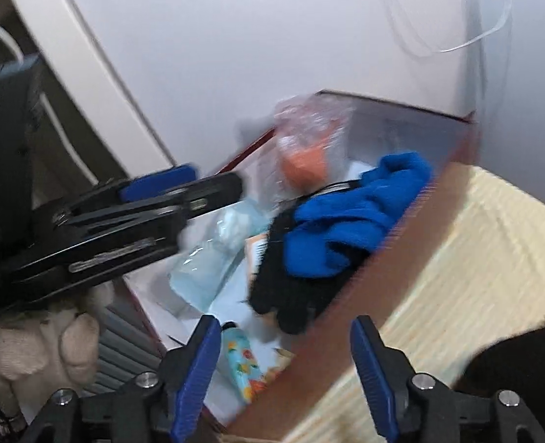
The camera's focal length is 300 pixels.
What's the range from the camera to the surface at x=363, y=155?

The camera sees the surface at x=363, y=155 at a depth of 36.0 centimeters.

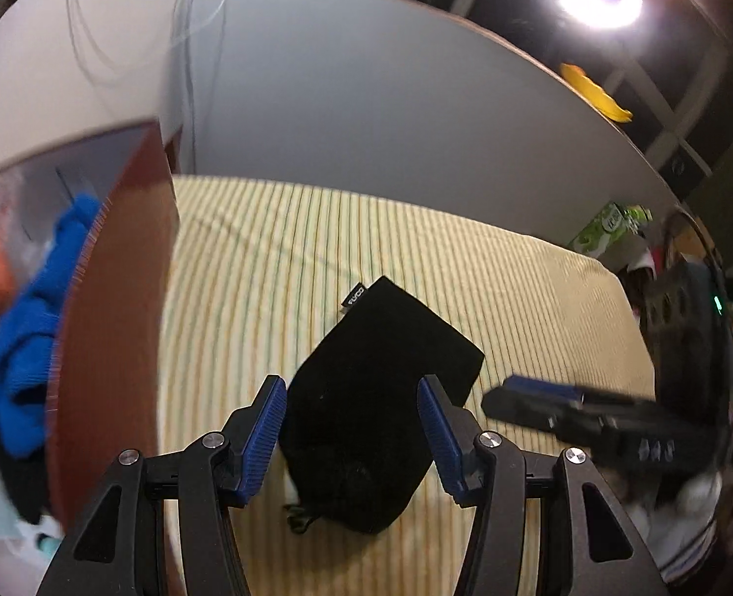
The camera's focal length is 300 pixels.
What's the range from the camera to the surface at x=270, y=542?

The camera sees the surface at x=270, y=542 at a depth of 12.4 centimeters.

